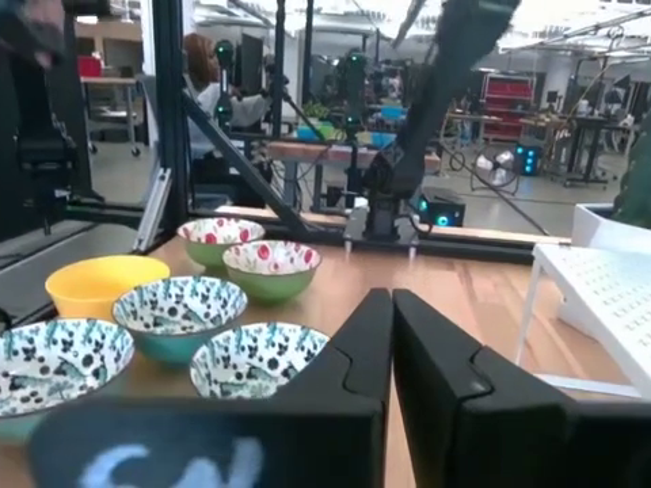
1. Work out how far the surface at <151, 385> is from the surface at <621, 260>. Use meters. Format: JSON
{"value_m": 0.427}
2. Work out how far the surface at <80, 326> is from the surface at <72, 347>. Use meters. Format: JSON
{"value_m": 0.020}
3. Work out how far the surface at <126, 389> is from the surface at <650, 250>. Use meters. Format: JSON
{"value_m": 0.554}
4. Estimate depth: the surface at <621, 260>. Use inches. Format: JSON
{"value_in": 14.6}
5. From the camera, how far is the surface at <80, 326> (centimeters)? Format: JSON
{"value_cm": 40.8}
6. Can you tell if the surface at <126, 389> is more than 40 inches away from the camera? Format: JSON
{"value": false}
